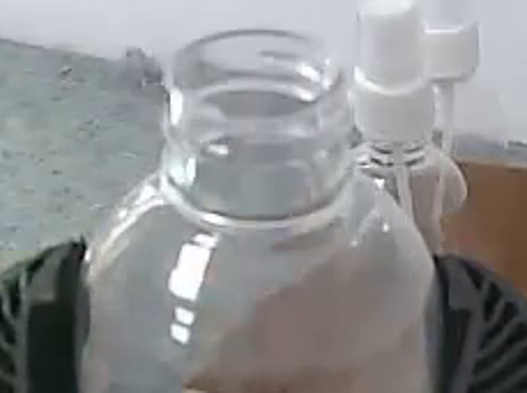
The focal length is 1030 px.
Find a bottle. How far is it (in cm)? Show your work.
Pixel: (258, 283)
Edge pixels: (88, 324), (424, 324)
Span in the image = 424 - 88 = 336 px
Physical span ~ 3.4 cm
Distance = focal length * physical span / span in the image = 1030 * 3.4 / 336 = 10.4 cm
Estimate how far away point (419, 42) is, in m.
0.28
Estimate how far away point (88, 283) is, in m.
0.11
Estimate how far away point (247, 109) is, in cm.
9.5
